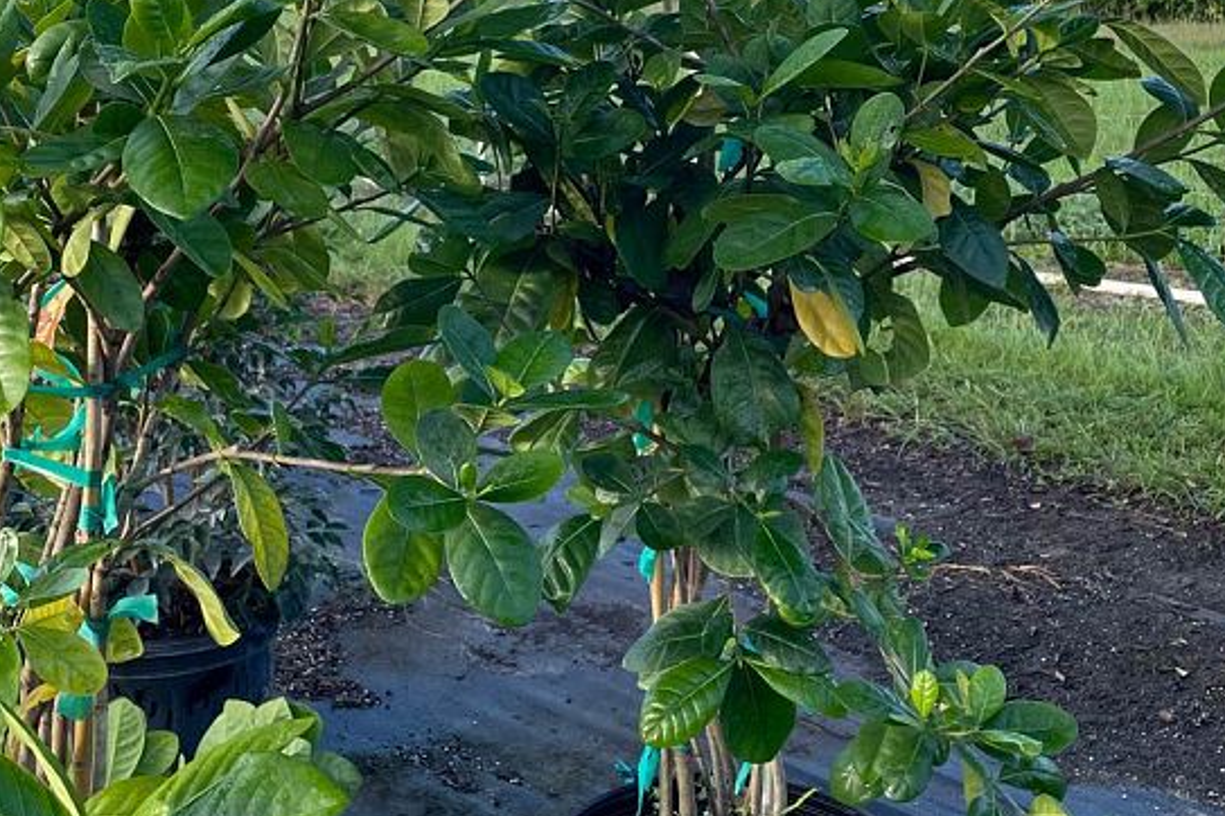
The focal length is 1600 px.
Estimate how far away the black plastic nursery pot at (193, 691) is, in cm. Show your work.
Endpoints: (110, 691), (272, 691)
Physical size ≈ 24.2 cm
Size in pixels = 272 − 110 = 162 px
Depth = focal length × physical size / size in pixels = 1600 × 24.2 / 162 = 239.0 cm
